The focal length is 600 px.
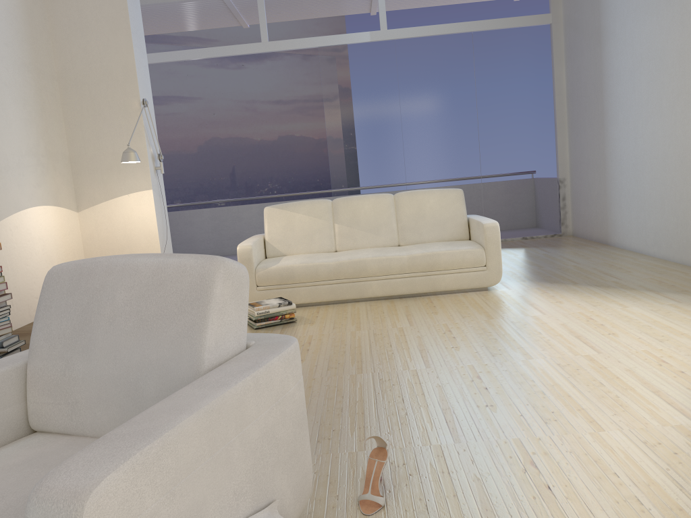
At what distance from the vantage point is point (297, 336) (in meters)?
4.03

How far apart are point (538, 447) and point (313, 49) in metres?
13.9

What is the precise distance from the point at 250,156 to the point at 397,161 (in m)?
6.08

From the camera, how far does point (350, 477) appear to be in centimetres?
206

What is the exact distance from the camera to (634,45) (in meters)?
5.80

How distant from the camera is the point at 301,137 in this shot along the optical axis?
14.1 m

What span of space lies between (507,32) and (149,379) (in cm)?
740

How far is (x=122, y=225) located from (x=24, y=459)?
4.22 meters

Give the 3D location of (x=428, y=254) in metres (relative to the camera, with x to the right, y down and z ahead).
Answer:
(0.68, -0.04, 4.89)

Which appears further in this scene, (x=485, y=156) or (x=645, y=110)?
(x=485, y=156)

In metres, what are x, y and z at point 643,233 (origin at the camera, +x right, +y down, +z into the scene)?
(2.97, -0.26, 5.96)

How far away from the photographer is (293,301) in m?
4.96

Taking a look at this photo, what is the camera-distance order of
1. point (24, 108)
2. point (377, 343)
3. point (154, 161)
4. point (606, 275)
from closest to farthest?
point (377, 343)
point (24, 108)
point (606, 275)
point (154, 161)

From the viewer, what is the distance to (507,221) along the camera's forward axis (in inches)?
315

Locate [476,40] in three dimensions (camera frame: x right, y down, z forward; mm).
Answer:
(1690, -2811, 7706)

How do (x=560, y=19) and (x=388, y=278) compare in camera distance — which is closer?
(x=388, y=278)

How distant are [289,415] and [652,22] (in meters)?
5.46

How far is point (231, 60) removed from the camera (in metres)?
12.9

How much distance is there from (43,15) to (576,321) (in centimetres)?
496

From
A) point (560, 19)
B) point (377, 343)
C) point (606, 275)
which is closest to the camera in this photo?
point (377, 343)

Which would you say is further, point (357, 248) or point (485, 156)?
point (485, 156)

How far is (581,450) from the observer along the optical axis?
2097 mm

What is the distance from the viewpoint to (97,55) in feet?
17.3
